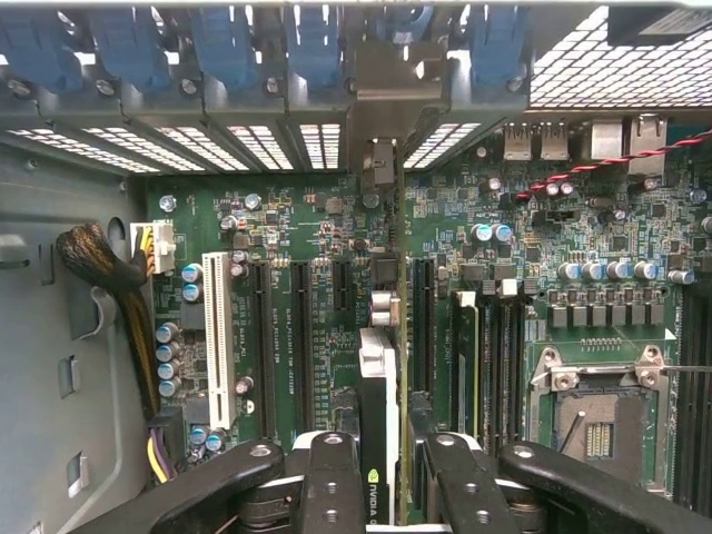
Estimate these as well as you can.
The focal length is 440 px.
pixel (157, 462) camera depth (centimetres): 19.2
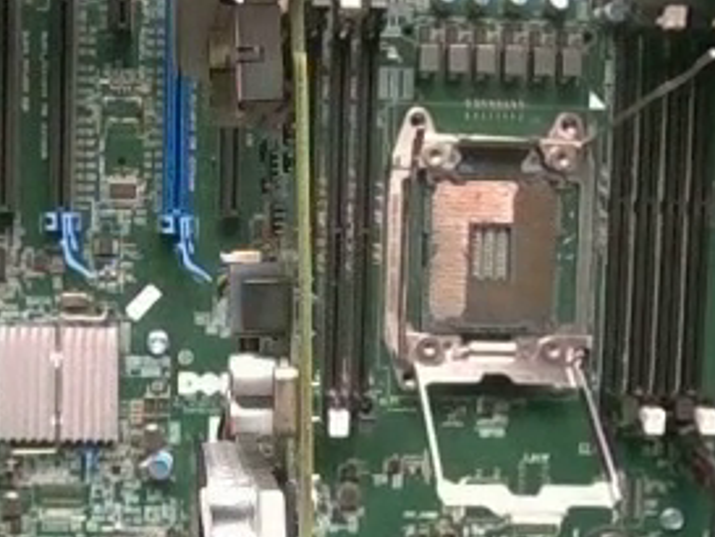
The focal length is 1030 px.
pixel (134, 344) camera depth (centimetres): 36.8
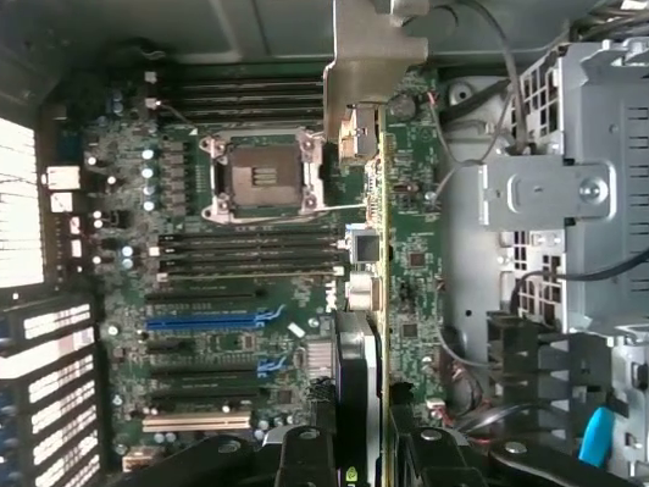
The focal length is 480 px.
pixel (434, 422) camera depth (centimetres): 39.6
